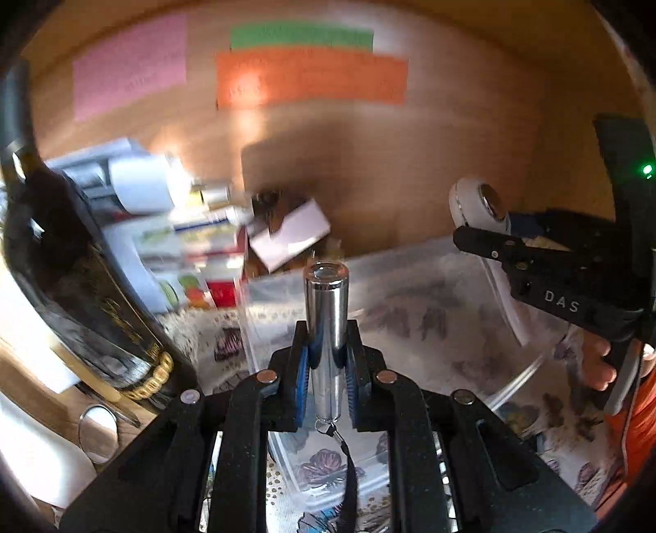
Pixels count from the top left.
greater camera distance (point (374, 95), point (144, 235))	point (374, 95)
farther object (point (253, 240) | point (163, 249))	point (253, 240)
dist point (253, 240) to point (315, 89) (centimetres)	17
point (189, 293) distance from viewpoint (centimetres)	18
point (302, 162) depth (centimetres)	26
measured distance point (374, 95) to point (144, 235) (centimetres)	26
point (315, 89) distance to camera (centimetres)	21
